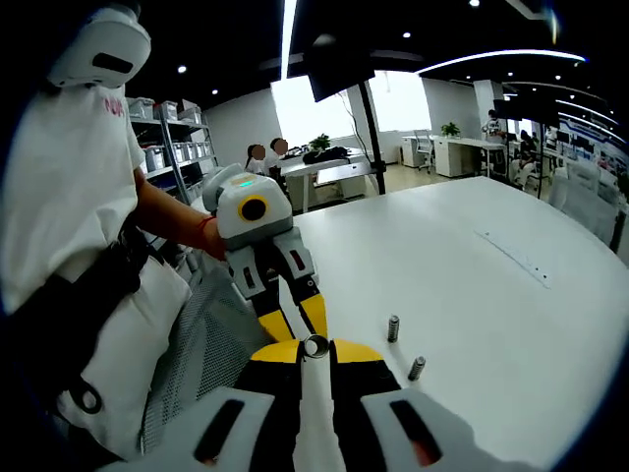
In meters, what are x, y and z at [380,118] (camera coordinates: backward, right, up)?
(-4.159, 1.501, 3.010)

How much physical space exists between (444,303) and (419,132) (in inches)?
191.44

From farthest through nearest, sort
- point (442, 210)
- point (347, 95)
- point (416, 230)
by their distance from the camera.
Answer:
1. point (347, 95)
2. point (442, 210)
3. point (416, 230)

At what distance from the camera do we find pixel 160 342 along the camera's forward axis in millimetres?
157

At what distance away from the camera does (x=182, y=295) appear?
255mm

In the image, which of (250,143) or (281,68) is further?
(250,143)

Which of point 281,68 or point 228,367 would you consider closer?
point 228,367

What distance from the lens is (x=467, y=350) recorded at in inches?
9.04

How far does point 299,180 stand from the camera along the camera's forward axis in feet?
9.04

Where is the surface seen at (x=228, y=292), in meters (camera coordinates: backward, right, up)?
(-0.333, -0.157, -0.085)

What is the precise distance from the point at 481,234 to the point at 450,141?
136.71 inches

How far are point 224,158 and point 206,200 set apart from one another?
4.85 meters

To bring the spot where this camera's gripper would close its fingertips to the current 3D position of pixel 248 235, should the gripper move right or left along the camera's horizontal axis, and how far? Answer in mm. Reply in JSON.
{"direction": "left", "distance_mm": 73}

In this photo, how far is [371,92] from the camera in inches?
151.83

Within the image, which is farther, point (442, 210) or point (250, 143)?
point (250, 143)

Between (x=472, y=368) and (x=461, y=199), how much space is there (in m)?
0.70

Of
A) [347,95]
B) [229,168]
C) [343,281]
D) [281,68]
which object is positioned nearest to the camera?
[229,168]

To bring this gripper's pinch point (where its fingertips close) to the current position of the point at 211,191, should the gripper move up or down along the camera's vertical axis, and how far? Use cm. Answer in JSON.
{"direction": "up", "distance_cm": 11.4}

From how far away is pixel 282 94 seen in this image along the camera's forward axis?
143.41 inches

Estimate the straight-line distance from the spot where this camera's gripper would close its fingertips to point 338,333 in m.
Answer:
0.23

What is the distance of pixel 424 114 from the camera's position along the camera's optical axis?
4.07m

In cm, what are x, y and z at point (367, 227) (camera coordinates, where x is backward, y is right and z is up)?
(-64.4, 15.5, 5.2)

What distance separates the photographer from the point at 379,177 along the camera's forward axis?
102.9cm

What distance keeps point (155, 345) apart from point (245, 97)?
5043 mm

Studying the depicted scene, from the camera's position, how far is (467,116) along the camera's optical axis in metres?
3.95

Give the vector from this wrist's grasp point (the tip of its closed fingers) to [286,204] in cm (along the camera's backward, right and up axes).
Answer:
(-7.4, -3.5, 10.1)

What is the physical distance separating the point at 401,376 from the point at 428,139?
178.69 inches
